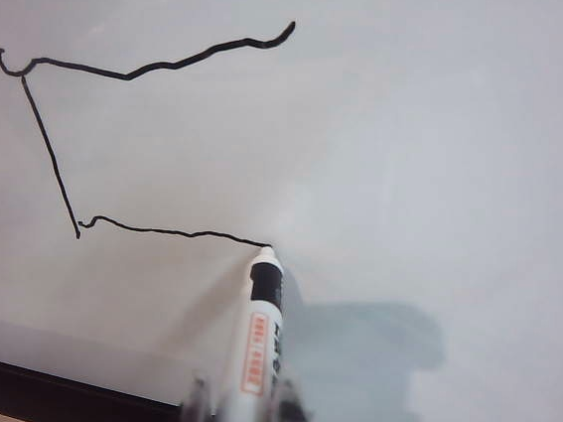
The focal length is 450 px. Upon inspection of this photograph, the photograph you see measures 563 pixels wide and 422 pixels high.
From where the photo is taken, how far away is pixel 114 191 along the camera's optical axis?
0.205 meters

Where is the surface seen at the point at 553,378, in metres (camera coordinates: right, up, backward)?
(0.118, -0.073, -0.195)

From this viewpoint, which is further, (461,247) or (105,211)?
(105,211)

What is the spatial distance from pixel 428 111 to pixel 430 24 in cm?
2.6

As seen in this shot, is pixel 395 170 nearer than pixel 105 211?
Yes

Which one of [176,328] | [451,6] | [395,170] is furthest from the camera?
[176,328]

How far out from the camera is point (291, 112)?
15.4 centimetres

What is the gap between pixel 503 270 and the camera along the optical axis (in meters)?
0.168

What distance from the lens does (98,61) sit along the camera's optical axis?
0.540 feet

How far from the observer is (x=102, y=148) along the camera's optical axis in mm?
191

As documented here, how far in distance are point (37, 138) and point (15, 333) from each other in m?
0.196

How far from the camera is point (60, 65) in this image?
0.560ft

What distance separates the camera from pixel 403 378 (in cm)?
22.6

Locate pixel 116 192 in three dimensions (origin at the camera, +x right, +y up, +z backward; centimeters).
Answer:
(-7.4, 0.8, -20.5)

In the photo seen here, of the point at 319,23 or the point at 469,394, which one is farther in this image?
the point at 469,394

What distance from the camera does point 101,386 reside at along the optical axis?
34.1cm

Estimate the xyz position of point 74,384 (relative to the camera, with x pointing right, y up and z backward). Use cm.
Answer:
(-15.9, -13.4, -35.0)

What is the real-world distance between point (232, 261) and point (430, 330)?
0.308ft

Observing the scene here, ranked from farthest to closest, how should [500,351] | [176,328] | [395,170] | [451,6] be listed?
1. [176,328]
2. [500,351]
3. [395,170]
4. [451,6]

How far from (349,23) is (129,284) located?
0.594 feet

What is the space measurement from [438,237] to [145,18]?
127 mm

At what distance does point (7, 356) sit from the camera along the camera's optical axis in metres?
0.359

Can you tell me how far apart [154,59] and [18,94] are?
0.070 metres
